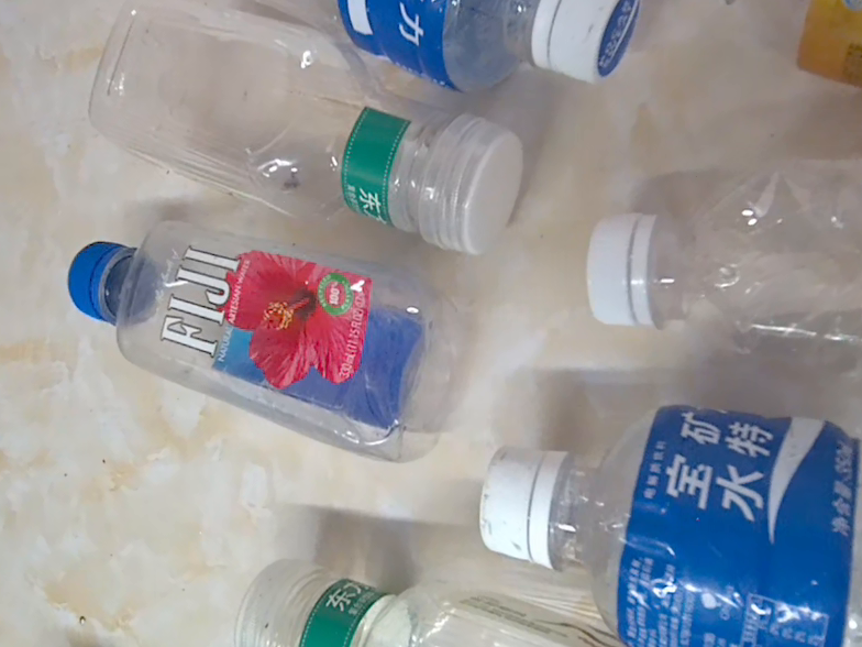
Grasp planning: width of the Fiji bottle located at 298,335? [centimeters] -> 5.2 cm
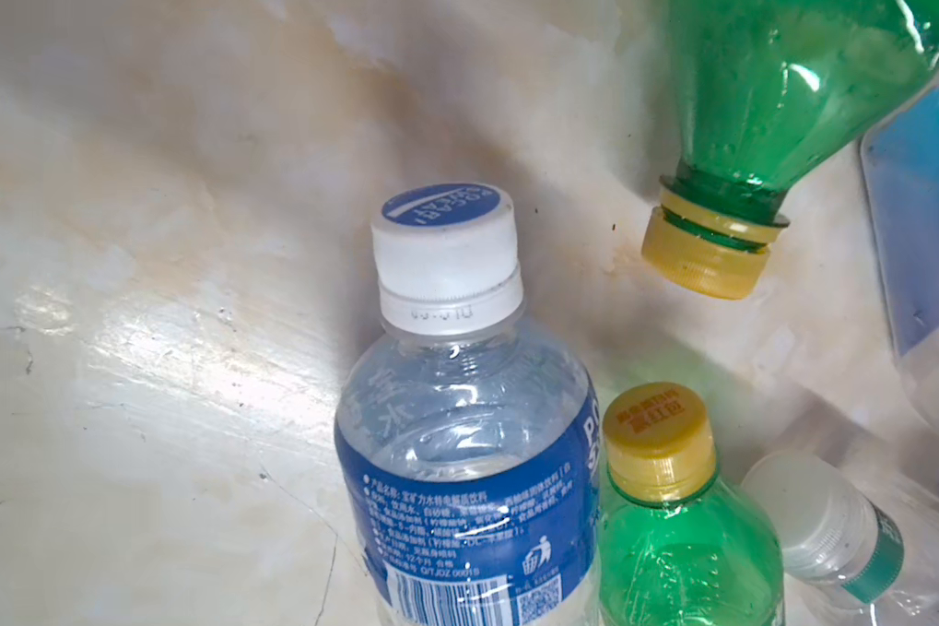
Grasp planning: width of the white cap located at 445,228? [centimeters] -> 2.9 cm
